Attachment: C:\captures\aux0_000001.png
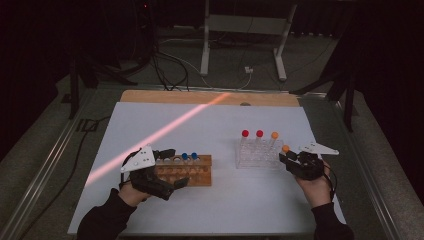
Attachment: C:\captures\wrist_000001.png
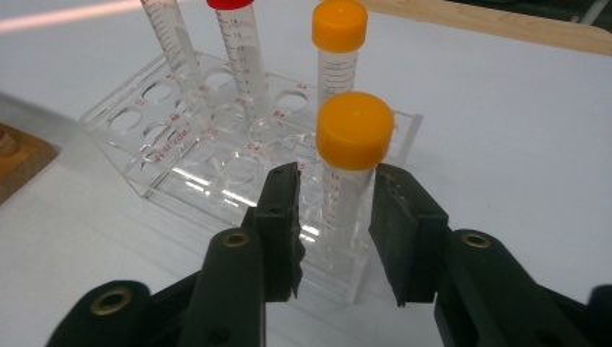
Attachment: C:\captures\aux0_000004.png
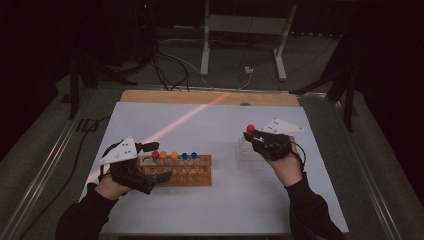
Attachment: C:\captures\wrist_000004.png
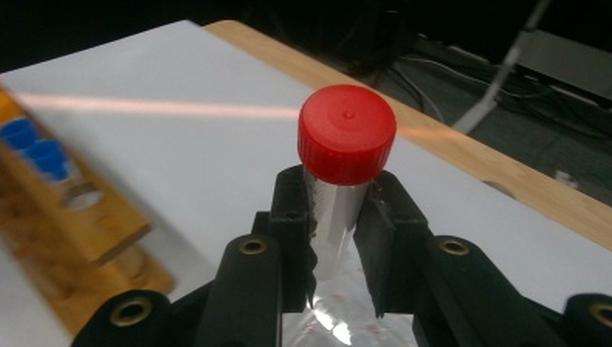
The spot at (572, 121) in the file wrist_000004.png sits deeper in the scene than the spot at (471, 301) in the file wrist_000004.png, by 61.5 inches.
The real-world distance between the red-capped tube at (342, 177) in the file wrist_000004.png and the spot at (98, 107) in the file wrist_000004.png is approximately 16.8 inches.
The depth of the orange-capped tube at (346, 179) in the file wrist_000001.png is 3.6 inches.
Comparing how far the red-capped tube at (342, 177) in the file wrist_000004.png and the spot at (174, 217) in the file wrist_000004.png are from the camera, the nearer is the red-capped tube at (342, 177) in the file wrist_000004.png.
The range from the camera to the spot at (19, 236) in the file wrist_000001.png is 7.9 inches.
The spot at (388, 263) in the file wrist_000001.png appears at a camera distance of 3.5 inches.
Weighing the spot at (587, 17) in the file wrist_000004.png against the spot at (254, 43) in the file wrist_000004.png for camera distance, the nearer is the spot at (254, 43) in the file wrist_000004.png.
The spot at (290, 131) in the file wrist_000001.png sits 6.0 inches from the camera.
